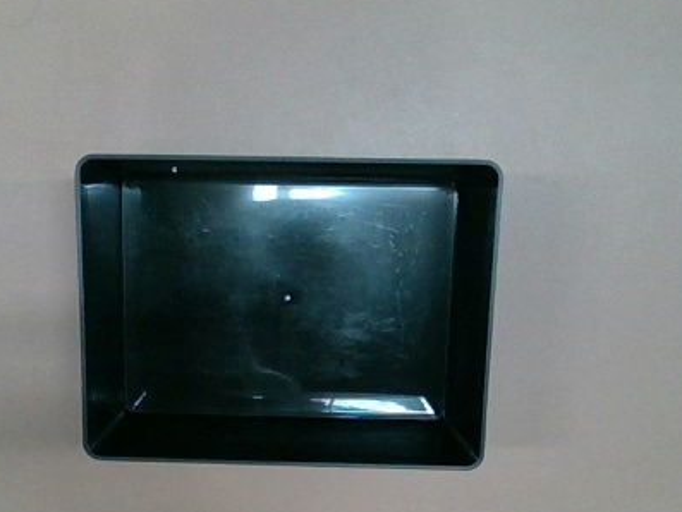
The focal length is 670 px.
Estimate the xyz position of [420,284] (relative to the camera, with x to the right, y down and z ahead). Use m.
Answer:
(0.071, 0.027, 0.623)

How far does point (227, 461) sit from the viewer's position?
519mm

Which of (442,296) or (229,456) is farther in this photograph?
(442,296)

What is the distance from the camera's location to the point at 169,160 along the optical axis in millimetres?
511

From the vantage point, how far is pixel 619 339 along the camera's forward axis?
2.100 feet

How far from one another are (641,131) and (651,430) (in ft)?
0.91

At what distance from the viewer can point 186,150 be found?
60.5cm

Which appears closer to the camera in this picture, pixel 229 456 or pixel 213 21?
pixel 229 456

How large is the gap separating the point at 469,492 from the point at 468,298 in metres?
0.20

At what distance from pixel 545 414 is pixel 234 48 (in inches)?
17.44

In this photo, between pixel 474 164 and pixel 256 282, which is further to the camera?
pixel 256 282

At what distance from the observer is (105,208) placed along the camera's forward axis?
55.7 cm

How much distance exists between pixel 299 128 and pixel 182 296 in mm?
187

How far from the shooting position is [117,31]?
1.948 ft

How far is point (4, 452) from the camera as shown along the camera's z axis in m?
0.61

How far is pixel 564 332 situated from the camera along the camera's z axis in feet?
2.09

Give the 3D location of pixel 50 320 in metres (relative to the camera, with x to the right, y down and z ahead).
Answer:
(-0.277, 0.061, 0.606)

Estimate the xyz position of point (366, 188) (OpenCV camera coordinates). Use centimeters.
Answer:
(2.2, -6.0, 61.3)

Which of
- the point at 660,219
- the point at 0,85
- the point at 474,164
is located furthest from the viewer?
the point at 660,219

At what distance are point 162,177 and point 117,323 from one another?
0.456ft

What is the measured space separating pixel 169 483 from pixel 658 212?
1.714 feet

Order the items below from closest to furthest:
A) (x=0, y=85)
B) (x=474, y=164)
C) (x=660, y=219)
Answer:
(x=474, y=164), (x=0, y=85), (x=660, y=219)

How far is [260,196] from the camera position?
0.61 metres
